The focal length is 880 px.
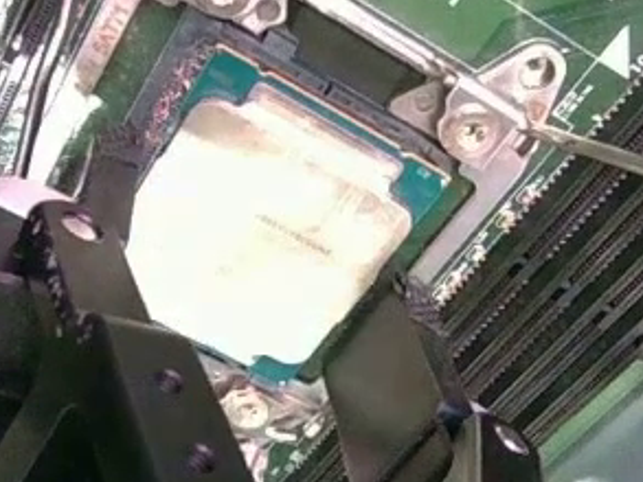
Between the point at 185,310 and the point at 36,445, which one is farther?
the point at 185,310

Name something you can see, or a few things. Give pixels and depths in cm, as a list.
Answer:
- cpu (275, 213): 14.8 cm

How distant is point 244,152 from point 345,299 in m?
0.034

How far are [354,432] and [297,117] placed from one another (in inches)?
2.01

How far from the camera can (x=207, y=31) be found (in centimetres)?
13.7

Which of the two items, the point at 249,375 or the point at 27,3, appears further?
the point at 249,375

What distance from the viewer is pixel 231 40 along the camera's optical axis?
138 millimetres

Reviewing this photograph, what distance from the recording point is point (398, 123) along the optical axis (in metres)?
0.148

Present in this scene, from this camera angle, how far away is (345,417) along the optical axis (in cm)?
14.4

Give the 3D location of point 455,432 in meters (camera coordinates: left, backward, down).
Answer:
(-0.018, -0.122, 0.026)

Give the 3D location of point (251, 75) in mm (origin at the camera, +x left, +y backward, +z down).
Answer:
(11, -139, -26)

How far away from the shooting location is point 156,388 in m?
0.082

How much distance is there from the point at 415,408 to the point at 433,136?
47mm

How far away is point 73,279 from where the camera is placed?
9.9cm

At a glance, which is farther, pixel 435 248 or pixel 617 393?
pixel 617 393

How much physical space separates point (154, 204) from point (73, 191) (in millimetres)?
17

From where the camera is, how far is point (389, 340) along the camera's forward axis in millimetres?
146

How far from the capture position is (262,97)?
0.458ft
